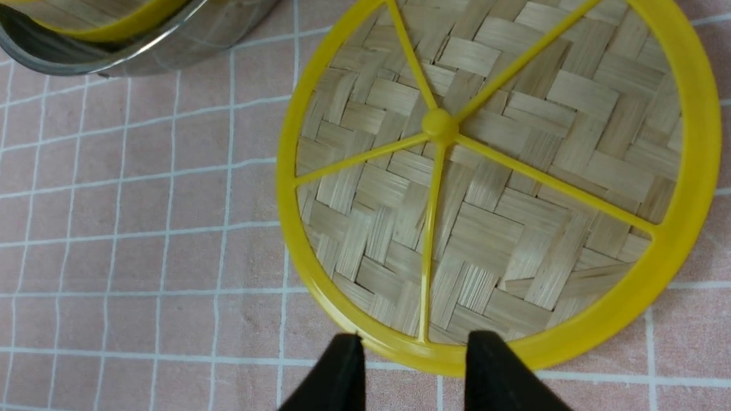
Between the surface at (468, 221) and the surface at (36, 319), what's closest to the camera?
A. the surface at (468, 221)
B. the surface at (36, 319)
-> A
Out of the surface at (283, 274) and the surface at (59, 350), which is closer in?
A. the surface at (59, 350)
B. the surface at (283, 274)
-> B
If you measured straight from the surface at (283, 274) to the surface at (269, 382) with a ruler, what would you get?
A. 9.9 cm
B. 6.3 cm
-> B
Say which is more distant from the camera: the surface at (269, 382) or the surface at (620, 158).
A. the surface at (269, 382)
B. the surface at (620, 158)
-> A
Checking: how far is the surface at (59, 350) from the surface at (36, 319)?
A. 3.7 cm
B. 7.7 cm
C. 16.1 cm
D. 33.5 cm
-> A
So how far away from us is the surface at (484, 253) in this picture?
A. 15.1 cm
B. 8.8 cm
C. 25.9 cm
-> C
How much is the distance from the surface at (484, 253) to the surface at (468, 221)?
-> 1.6 cm
